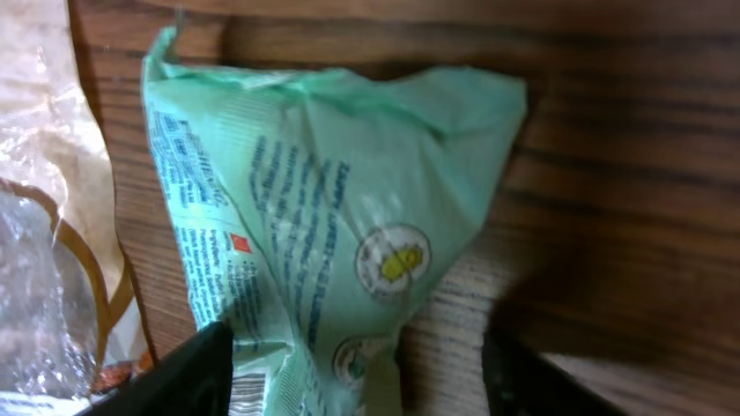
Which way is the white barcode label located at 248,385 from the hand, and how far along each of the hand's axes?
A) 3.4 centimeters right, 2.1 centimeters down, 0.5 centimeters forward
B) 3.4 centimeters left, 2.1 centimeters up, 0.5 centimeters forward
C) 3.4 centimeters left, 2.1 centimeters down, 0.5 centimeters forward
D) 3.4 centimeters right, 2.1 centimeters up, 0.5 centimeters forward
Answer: C
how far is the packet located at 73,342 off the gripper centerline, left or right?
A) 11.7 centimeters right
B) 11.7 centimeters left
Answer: B
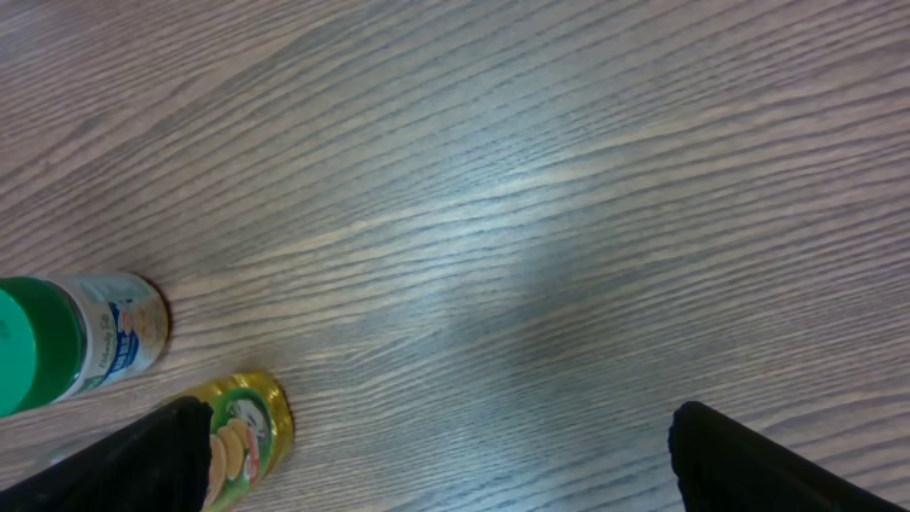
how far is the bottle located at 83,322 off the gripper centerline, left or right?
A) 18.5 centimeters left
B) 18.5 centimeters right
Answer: A
